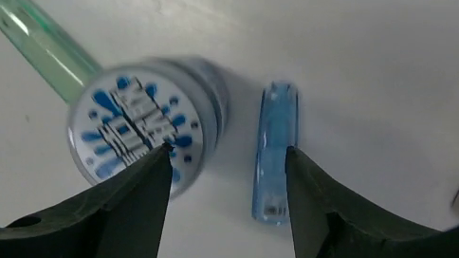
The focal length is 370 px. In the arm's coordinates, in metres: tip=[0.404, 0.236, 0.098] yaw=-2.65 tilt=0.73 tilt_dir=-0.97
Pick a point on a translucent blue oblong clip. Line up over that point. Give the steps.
Translucent blue oblong clip: pixel (278, 119)
Spot straight below the gripper: (245, 122)
Error right in the picture ≈ 0.019 m
Error up in the picture ≈ 0.003 m
Picture right, in the arm's axes = (cos(yaw), sin(yaw)) = (cos(-2.65), sin(-2.65)) = (-0.882, -0.472)
Picture up, in the arm's axes = (-sin(yaw), cos(yaw)) = (0.472, -0.882)
Move = error right · picture right + error up · picture up = 0.019 · (-0.882, -0.472) + 0.003 · (0.472, -0.882) = (-0.015, -0.012) m
New position = tip + move = (0.404, 0.236) + (-0.015, -0.012) = (0.389, 0.224) m
Distance to move = √((-0.015)² + (-0.012)²) = 0.019 m
Lined up before moving (within 0.02 m)? 0.019 < 0.02, so yes
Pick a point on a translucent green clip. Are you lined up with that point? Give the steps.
Translucent green clip: pixel (59, 59)
Spot straight below the gripper: (245, 122)
Error right in the picture ≈ -0.108 m
Error up in the picture ≈ 0.037 m
Picture right, in the arm's axes = (cos(yaw), sin(yaw)) = (cos(-2.65), sin(-2.65)) = (-0.882, -0.472)
Picture up, in the arm's axes = (-sin(yaw), cos(yaw)) = (0.472, -0.882)
Move = error right · picture right + error up · picture up = -0.108 · (-0.882, -0.472) + 0.037 · (0.472, -0.882) = (0.113, 0.018) m
New position = tip + move = (0.404, 0.236) + (0.113, 0.018) = (0.517, 0.254) m
Distance to move = √(0.113² + 0.018²) = 0.114 m
Lined up (within 0.02 m)? 0.114 ≥ 0.02, so no
